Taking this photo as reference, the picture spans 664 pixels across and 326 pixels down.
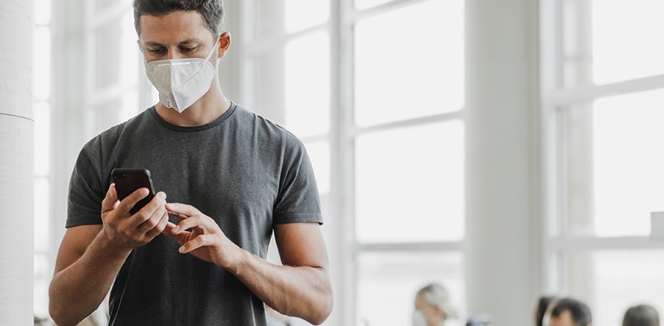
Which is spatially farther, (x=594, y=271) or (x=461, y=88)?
(x=461, y=88)

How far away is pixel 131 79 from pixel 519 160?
7501 mm

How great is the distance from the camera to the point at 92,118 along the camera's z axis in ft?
46.9

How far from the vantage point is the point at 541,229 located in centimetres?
680

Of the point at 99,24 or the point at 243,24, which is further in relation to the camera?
the point at 99,24

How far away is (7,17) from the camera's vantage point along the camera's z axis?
206 centimetres

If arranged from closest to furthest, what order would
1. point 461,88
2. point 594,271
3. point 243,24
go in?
point 594,271 < point 461,88 < point 243,24

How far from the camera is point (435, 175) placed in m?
8.13

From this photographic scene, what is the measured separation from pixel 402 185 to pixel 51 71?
24.7 ft

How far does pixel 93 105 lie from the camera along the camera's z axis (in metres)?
14.2

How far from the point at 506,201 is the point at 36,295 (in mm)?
9310

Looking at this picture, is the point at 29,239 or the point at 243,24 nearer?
the point at 29,239

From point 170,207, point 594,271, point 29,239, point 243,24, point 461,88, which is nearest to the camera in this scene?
point 170,207

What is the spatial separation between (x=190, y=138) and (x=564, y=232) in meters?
5.30

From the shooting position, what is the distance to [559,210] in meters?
6.83

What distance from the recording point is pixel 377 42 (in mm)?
8843

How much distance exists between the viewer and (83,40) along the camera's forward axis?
14.5 m

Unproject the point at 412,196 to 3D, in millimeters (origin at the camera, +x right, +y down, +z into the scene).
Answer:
(653, 272, 8377)

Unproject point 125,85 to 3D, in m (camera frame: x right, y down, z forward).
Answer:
(-2.67, -1.00, 13.33)

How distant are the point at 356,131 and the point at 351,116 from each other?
0.64 feet

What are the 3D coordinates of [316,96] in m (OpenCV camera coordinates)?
(-0.15, -0.62, 9.67)

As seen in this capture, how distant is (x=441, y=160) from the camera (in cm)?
803

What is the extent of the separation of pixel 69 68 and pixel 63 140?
106 centimetres
